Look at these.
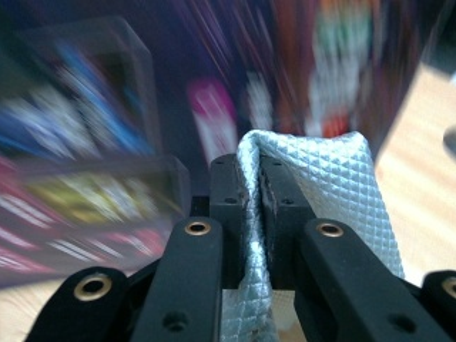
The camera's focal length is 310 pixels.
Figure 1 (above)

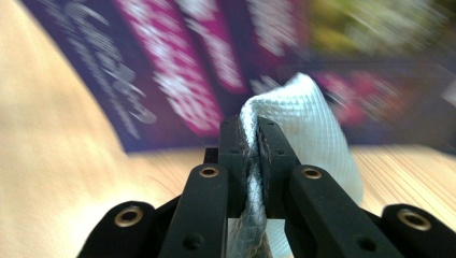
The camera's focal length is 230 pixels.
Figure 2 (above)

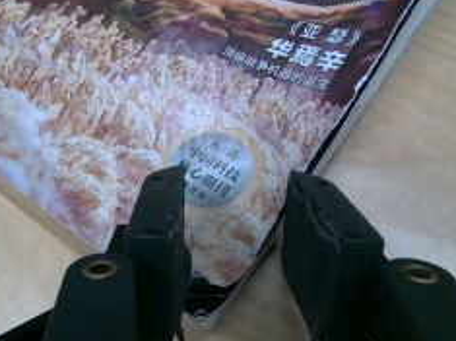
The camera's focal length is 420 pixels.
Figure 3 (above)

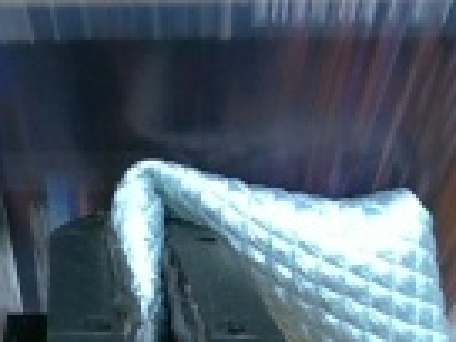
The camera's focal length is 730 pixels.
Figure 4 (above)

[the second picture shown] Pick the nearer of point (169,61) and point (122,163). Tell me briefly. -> Point (169,61), it seems.
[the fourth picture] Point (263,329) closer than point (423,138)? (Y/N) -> Y
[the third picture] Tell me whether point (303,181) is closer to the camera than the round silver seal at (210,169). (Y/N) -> Y
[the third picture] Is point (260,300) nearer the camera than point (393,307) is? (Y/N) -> N
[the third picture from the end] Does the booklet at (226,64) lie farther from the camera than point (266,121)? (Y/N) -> Y
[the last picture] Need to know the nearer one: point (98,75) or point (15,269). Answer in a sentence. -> The nearer one is point (98,75).
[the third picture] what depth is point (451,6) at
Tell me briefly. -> About 0.151 m from the camera.
